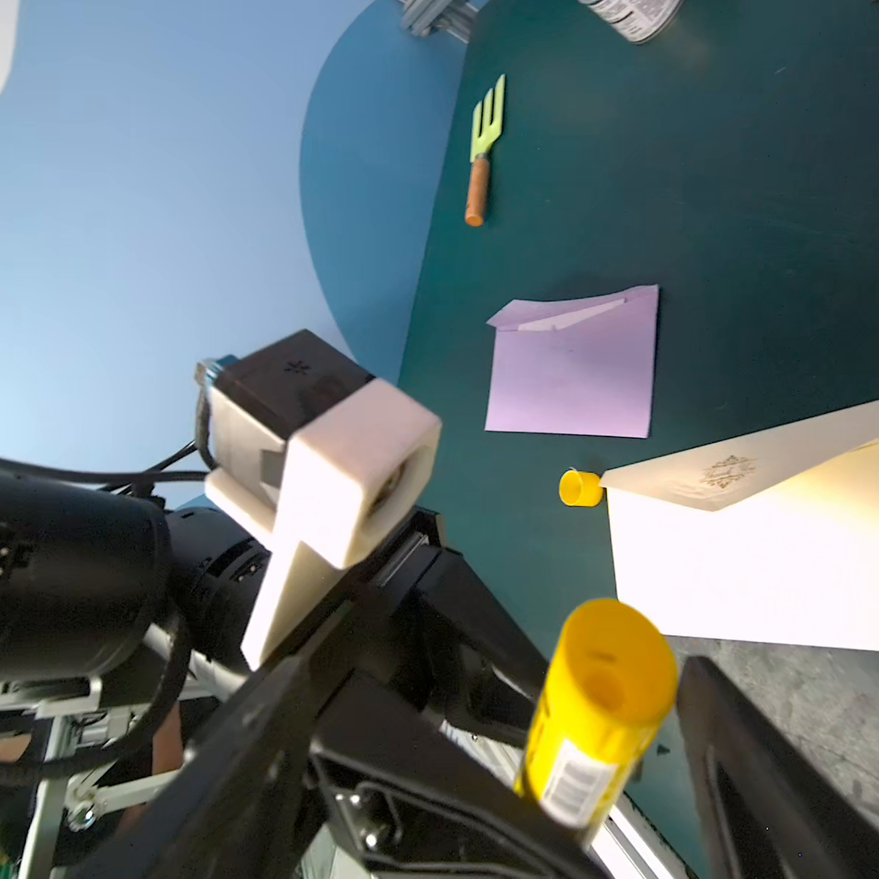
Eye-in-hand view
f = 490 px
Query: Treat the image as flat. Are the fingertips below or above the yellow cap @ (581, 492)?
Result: The fingertips appear below the yellow cap @ (581, 492) in the image.
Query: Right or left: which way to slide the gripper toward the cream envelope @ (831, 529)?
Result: I'm going with right.
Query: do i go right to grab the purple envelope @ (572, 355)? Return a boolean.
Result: True
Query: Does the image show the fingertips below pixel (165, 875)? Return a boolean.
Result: False.
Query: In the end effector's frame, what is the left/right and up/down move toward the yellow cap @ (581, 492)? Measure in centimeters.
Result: In the tool frame, pointing the fingers straight at the yellow cap @ (581, 492) calls for a shift of 7.2 cm right and 13.8 cm down.
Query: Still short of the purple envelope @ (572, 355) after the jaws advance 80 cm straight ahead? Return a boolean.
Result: False
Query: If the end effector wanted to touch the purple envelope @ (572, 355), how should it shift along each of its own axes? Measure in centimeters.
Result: Shift 7.4 cm right, 6.8 cm down and 35.8 cm forward.
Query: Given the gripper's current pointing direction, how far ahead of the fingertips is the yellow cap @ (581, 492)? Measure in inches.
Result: 10.2 in or so.
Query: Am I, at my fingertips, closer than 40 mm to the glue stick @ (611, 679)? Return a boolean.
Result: True
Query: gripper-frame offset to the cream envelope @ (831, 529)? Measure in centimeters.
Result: The hand-frame displacement from the fingertips to the cream envelope @ (831, 529) is 17.9 cm right, 8.1 cm down and 14.7 cm forward.
